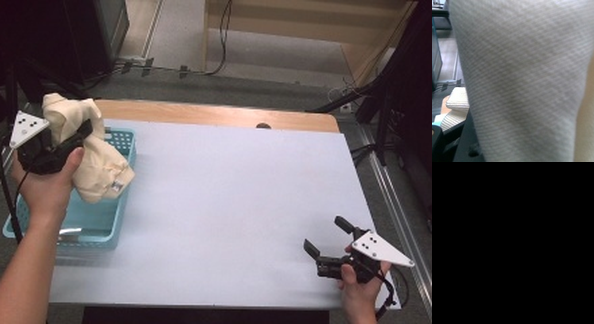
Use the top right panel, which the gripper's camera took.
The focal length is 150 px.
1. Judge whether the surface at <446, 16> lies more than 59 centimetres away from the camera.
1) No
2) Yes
2
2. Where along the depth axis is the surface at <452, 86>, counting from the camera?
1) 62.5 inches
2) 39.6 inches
1
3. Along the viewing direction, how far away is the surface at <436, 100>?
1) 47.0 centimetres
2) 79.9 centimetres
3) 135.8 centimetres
3
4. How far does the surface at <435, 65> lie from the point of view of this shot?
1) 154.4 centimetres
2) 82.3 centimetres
1
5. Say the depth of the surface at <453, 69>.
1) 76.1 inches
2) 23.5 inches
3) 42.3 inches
1
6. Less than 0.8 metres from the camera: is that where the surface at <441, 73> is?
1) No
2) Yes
1
